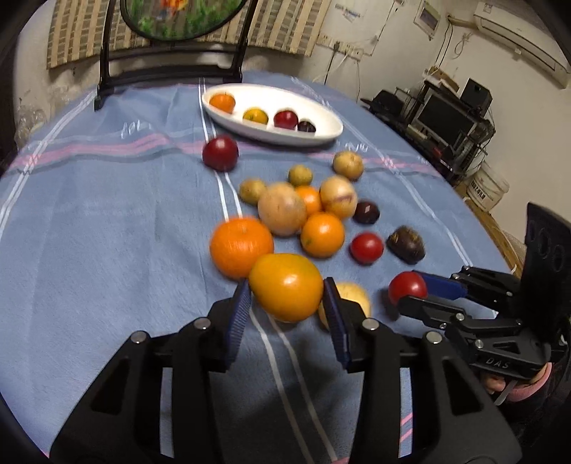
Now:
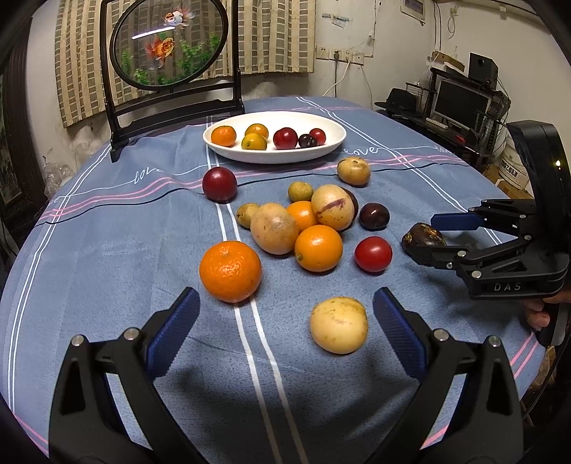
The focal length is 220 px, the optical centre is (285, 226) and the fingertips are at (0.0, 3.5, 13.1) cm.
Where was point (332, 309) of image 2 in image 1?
[348, 294]
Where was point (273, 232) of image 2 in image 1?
[286, 213]
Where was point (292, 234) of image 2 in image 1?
[303, 218]
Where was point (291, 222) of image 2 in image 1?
[304, 206]
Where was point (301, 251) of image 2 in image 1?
[310, 236]
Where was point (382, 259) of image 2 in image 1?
[374, 253]
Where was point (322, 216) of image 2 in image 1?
[331, 206]
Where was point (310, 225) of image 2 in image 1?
[316, 211]
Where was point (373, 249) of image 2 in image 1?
[368, 243]
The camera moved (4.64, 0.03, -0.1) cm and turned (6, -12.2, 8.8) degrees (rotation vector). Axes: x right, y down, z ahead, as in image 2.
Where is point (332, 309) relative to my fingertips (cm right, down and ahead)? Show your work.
Match in image 1: (348, 294)
Lens distortion: small
Without the rotation = (348, 294) rotated by (-6, 12.2, -8.8) degrees = (420, 312)
Shift in x = 420 - 332 = 88 px
Pixels from centre = 420 - 285 = 135 px
Depth = (focal length * move right - pixels from centre * move ahead) / shift = (220 * 4.64 - 135 * (-0.1)) / 88 = (1020.8 - (-13.5)) / 88 = 1034.3 / 88 = 11.8 cm
Right of the camera ~ 2.7 cm
Down from the camera ~ 4.8 cm
Offset = (right, down, depth) - fingertips = (2.7, 4.8, 11.8) - (0.0, 3.5, 13.1) = (2.7, 1.3, -1.3) cm
Is that point where the fingertips would close? maybe
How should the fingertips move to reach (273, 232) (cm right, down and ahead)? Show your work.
Match in image 1: (286, 213)
Lens distortion: small
Without the rotation = (286, 213) rotated by (-6, 12.2, -8.8) degrees = (333, 232)
Shift in x = 333 - 273 = 60 px
Pixels from centre = 333 - 285 = 48 px
Depth = (focal length * move right - pixels from centre * move ahead) / shift = (220 * 4.64 - 48 * (-0.1)) / 60 = (1020.8 - (-4.8)) / 60 = 1025.6 / 60 = 17.1 cm
Right of the camera = (x - centre x) * depth / focal length = (273 - 285) * 17.1 / 220 = -0.9 cm
Down from the camera = (y - centre y) * depth / focal length = (232 - 226) * 17.1 / 220 = 0.5 cm
Offset = (right, down, depth) - fingertips = (-0.9, 0.5, 17.1) - (0.0, 3.5, 13.1) = (-0.9, -3.0, 4.0) cm
Is that point where the fingertips would close? no
